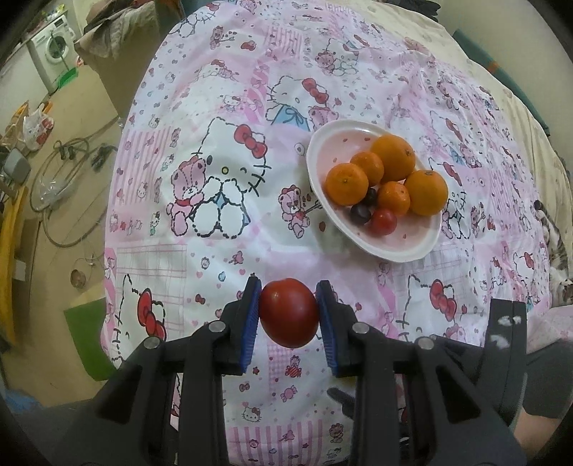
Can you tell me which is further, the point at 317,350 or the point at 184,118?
the point at 184,118

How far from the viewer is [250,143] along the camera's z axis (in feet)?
0.733

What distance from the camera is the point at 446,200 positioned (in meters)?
0.223

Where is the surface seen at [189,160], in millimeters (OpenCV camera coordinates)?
(-100, -71, 204)

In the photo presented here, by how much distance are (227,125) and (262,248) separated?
0.457 ft

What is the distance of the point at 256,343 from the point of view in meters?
0.167

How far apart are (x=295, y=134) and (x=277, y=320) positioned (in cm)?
21.2

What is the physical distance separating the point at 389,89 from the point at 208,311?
450mm

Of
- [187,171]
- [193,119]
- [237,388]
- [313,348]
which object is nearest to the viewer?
[237,388]

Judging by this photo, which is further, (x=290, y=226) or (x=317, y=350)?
(x=290, y=226)

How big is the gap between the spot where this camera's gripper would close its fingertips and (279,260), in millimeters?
71

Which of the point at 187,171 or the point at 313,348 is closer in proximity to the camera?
the point at 313,348

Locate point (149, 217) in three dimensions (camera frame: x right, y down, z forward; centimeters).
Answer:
(-14.5, -1.3, 19.9)

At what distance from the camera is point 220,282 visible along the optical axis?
0.177m

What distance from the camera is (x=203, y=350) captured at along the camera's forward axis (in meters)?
0.064

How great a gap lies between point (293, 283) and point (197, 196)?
139 millimetres

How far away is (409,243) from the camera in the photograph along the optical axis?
0.767 feet

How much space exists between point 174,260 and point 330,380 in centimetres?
18.1

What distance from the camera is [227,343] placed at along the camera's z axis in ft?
0.236

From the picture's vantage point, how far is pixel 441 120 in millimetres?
339

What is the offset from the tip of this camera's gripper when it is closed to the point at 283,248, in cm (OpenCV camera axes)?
(-0.3, -1.7, 7.4)

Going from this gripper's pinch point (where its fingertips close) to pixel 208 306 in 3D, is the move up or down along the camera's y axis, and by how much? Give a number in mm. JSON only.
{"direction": "down", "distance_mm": 29}

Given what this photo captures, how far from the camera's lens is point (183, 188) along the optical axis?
0.656 feet

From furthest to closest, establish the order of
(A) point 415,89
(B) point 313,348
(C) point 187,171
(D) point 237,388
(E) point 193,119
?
(A) point 415,89
(E) point 193,119
(C) point 187,171
(B) point 313,348
(D) point 237,388

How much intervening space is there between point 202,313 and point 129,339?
0.354 feet

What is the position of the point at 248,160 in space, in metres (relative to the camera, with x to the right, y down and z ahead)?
(-0.040, -0.071, 0.215)

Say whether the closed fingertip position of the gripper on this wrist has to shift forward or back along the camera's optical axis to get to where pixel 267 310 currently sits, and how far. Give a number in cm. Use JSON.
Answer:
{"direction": "back", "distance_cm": 2.6}
